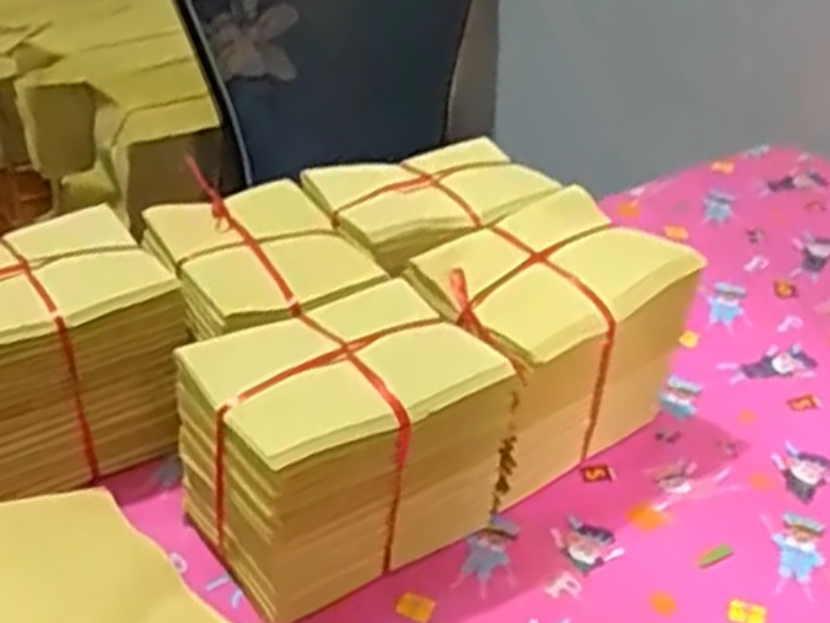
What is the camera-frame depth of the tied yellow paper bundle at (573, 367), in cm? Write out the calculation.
Opposite edges: (577, 186), (497, 507)
Physical size parallel to the image plane: about 22.8 cm
Size in pixels = sqrt((577 - 497)^2 + (507 - 186)^2) = 331 px
Focal length: about 1080 px
Distance = focal length * physical size / size in pixels = 1080 * 22.8 / 331 = 74.4 cm
